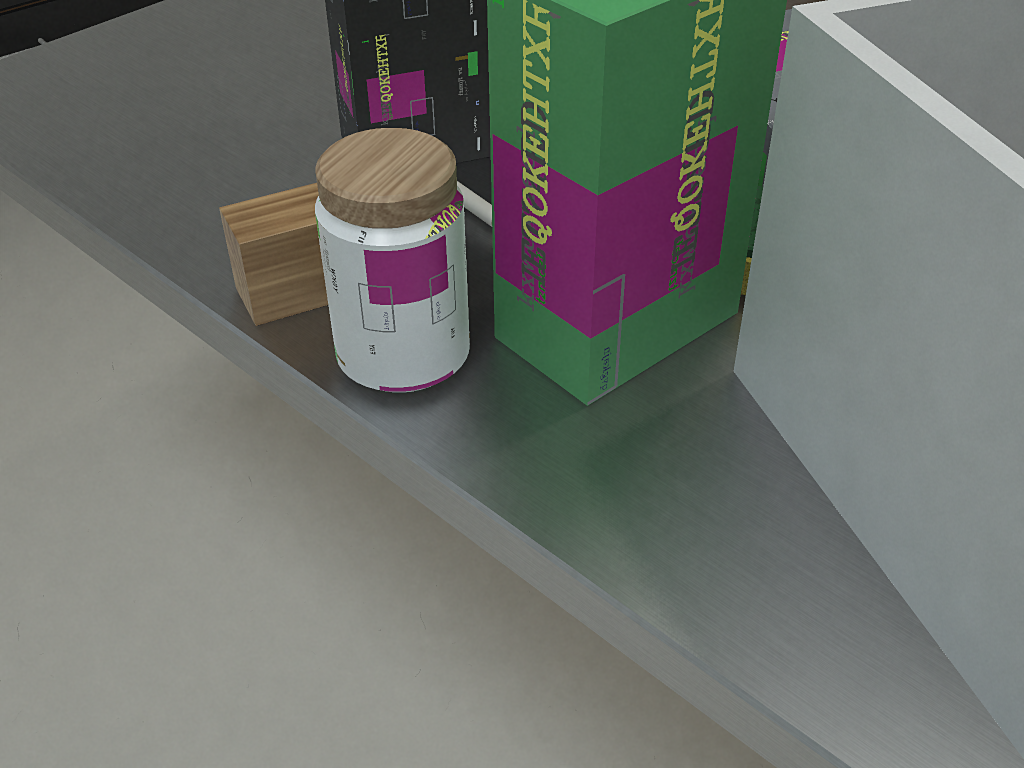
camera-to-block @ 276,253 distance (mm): 521
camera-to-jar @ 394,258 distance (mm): 450
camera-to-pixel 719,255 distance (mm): 506
